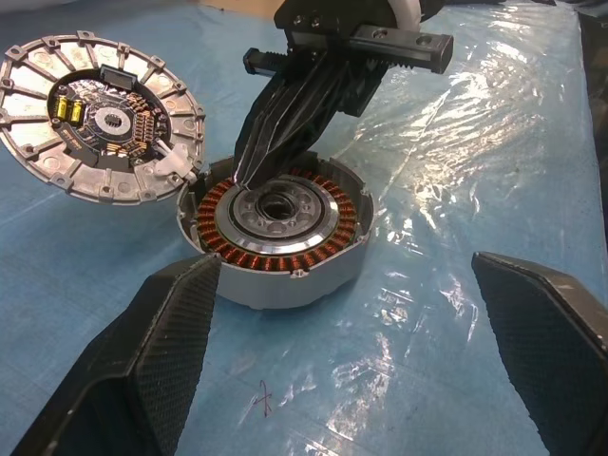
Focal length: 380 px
**Question:** depth check: the motor housing at pixel <286, 233> beyond the surface at <183, 332>?
a: Yes
b: No
**Answer:** a

**Question:** Estimate depth: the surface at <427, 102>.
a: 247 mm
b: 353 mm
**Answer:** b

**Question:** Is the separation between the lid at pixel <99, 119> and the camera under 80 mm?
a: Yes
b: No
**Answer:** b

**Question:** Give me the depth of the surface at <430, 405>.
a: 145 mm
b: 77 mm
**Answer:** a

**Question:** Tell me the distance between the camera and the surface at <419, 368>.
a: 108 mm
b: 156 mm
c: 75 mm
**Answer:** b

**Question:** Tell me the distance from the viewpoint to the surface at <406, 142>.
a: 106 mm
b: 176 mm
c: 293 mm
**Answer:** c

**Question:** What distance separates the surface at <237, 396> from the camera?
a: 207 mm
b: 145 mm
**Answer:** b

**Question:** In this photo, does the surface at <1, 440> lie less than 200 mm from the point the shot was taken from?
a: Yes
b: No
**Answer:** a

